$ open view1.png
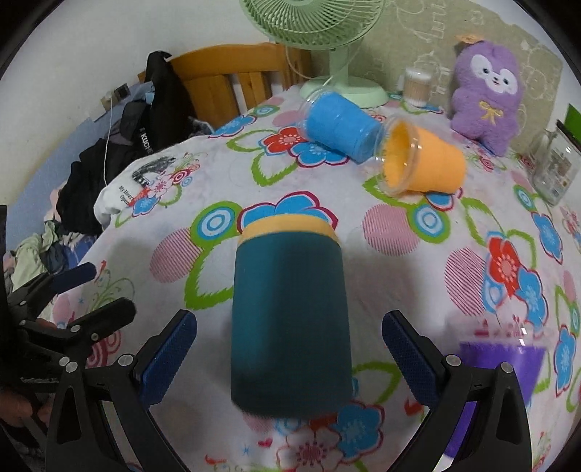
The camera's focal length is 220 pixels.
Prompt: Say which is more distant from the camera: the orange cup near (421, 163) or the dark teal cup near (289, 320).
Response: The orange cup.

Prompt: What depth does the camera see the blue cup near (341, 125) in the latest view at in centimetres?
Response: Approximately 20.1 cm.

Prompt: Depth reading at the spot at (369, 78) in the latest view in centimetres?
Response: Approximately 37.2 cm.

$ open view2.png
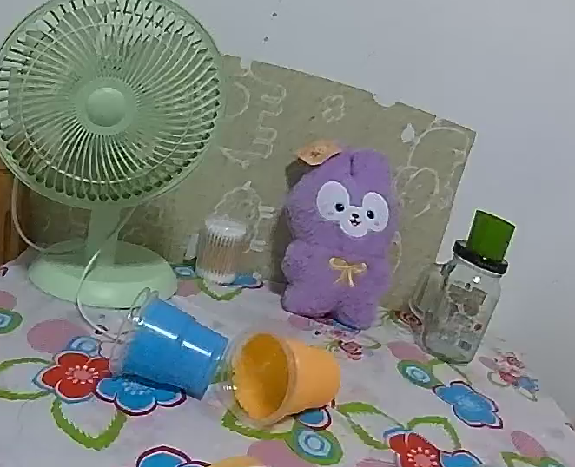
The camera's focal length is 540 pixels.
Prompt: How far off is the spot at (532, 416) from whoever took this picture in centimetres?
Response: Approximately 57.6 cm.

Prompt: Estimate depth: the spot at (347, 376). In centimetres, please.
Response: Approximately 53.1 cm.

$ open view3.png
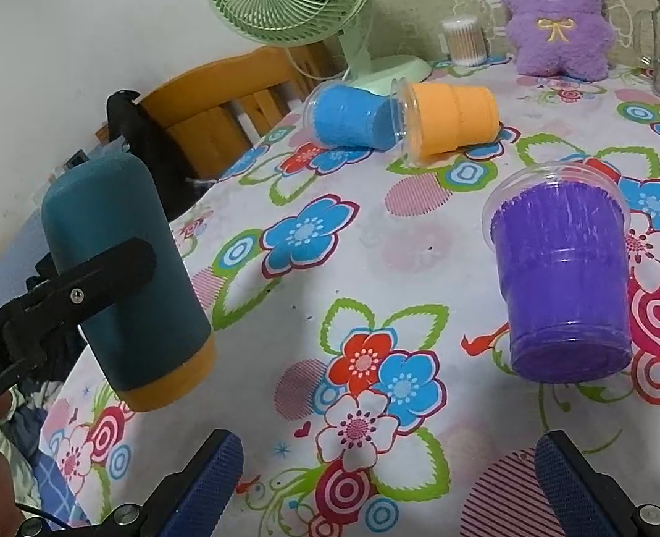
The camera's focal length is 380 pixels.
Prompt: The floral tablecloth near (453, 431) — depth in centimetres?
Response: Approximately 15.4 cm.

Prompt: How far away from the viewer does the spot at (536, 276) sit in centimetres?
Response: Approximately 13.3 cm.

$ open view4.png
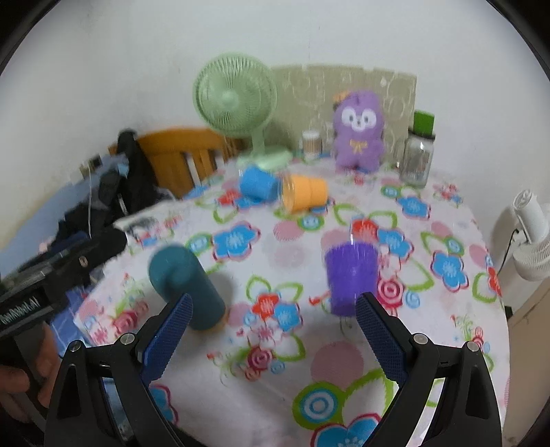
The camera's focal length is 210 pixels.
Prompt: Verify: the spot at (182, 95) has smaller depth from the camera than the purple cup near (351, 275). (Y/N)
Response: N.

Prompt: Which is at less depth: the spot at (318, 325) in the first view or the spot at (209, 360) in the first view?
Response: The spot at (318, 325) in the first view.

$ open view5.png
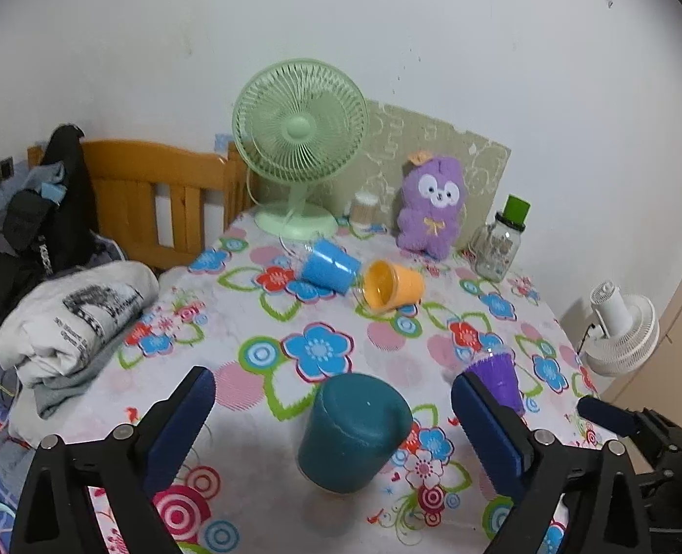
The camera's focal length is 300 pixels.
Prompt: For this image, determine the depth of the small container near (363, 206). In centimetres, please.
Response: Approximately 64.9 cm.

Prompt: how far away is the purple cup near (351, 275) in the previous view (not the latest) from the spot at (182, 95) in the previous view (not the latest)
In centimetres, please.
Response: Approximately 85.5 cm.

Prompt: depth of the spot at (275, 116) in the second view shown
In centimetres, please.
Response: Approximately 68.4 cm.

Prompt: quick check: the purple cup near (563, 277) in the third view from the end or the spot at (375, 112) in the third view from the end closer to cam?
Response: The purple cup near (563, 277) in the third view from the end.

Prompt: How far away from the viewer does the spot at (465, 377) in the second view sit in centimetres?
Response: Approximately 61.8 cm.

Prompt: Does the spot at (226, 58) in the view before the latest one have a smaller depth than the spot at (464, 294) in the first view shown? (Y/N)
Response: N.

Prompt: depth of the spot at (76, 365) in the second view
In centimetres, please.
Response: Approximately 41.7 cm.

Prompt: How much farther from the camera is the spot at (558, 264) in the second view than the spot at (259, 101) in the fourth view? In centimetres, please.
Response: 38.8 cm.

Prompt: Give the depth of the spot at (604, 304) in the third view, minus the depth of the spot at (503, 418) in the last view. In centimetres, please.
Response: 3.4 cm.

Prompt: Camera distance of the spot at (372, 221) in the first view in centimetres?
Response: Approximately 18.7 cm.

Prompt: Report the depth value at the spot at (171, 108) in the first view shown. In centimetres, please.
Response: Approximately 62.1 cm.

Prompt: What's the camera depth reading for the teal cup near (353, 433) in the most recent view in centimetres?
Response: Approximately 15.3 cm.

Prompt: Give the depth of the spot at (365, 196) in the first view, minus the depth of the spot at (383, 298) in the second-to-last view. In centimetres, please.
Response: -3.9 cm.

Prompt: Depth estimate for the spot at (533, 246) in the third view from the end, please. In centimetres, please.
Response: Approximately 13.8 cm.

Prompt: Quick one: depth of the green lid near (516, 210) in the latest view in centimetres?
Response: Approximately 52.8 cm.

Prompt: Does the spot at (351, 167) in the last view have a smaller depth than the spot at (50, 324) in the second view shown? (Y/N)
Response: N.

